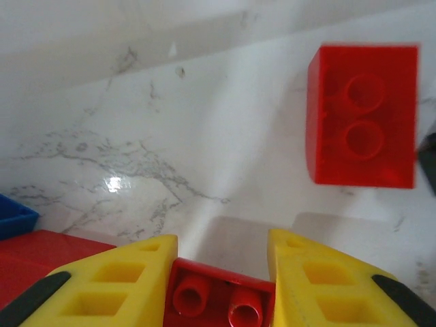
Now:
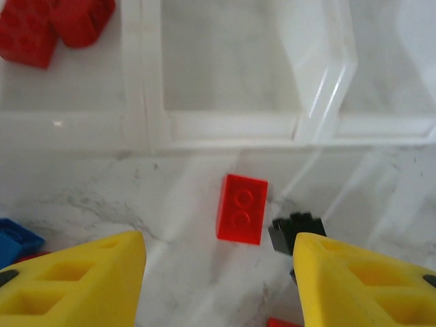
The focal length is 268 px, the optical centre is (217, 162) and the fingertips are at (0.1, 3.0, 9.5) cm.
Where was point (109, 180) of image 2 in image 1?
[111, 110]
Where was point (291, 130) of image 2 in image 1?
out of view
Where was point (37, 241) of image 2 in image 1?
[30, 216]
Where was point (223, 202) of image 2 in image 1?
[319, 111]
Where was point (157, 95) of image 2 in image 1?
out of view
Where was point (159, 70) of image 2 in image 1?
out of view
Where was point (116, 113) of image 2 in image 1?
out of view
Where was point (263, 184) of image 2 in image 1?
[408, 54]
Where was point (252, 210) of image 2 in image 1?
[386, 116]
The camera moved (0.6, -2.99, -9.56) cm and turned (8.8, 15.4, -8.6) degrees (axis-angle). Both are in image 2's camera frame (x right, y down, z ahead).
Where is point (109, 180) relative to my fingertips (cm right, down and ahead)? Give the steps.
Match in image 1: (111, 110)
Lens distortion: small
Without the rotation = (111, 110) rotated by (-8.8, -15.4, 8.6) degrees = (27, 124)
Disparity in x = 27 − 109 = -82 px
Pixels from centre = 27 − 217 = -190 px
Depth = (focal length × move right − pixels from centre × move ahead) ÷ disparity = (268 × 0.6 − (-190) × (-9.56)) ÷ (-82) = (160.8 − 1816.4) ÷ (-82) = -1655.6 ÷ (-82) = 20.2 cm
Right of the camera = (x − centre x) × depth ÷ focal length = (109 − 217) × 20.2 ÷ 268 = -8.1 cm
Down from the camera = (y − centre y) × depth ÷ focal length = (180 − 162) × 20.2 ÷ 268 = 1.4 cm
From the fingertips = (right, down, depth) − fingertips = (-8.1, 1.4, 20.2) − (0.1, 3.0, 9.5) = (-8.2, -1.6, 10.7) cm
Would closing now pinch that exact spot? no
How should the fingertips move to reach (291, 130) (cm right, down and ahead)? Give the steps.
Match in image 1: out of view, so can't triangulate
Estimated depth ≈ 19.4 cm
Right of the camera = (x − centre x) × depth ÷ focal length = (291 − 217) × 19.4 ÷ 268 = 5.4 cm
Down from the camera = (y − centre y) × depth ÷ focal length = (130 − 162) × 19.4 ÷ 268 = -2.3 cm
From the fingertips = (right, down, depth) − fingertips = (5.4, -2.3, 19.4) − (0.1, 3.0, 9.5) = (5.3, -5.3, 9.9) cm
Would closing now pinch that exact spot? no
